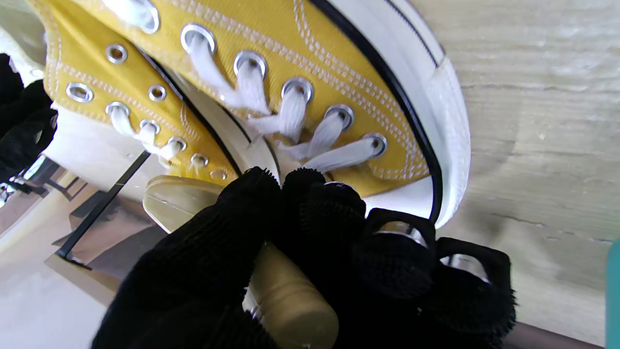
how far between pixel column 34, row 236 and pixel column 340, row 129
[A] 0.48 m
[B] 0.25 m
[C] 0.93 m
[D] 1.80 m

[C] 0.93 m

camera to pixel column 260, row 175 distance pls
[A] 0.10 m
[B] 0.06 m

[A] 0.10 m

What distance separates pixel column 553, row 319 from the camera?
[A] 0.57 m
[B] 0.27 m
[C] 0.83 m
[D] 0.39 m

[B] 0.27 m

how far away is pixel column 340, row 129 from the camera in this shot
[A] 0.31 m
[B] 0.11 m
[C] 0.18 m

[B] 0.11 m

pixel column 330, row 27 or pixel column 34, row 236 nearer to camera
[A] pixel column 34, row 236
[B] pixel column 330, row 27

[B] pixel column 330, row 27

